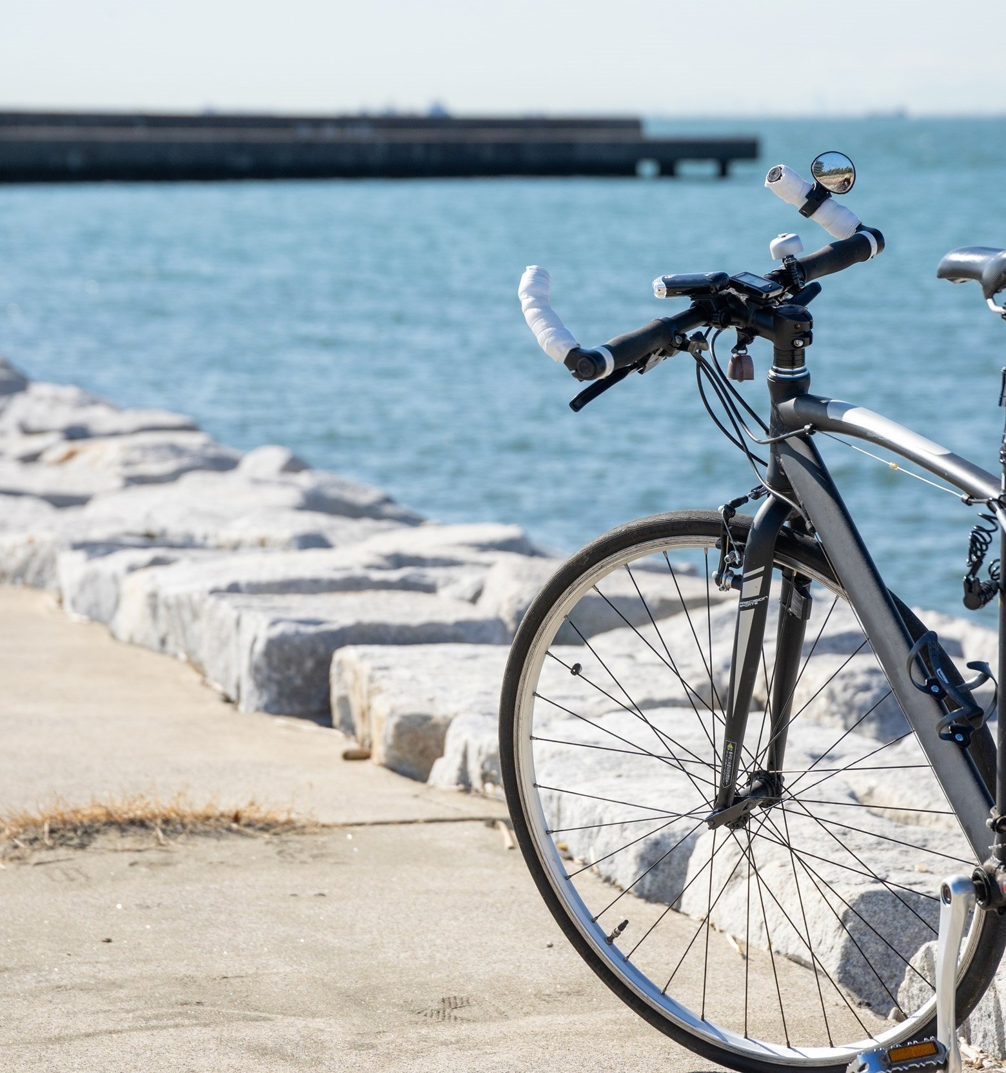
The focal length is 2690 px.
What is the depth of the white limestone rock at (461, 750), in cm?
717.7
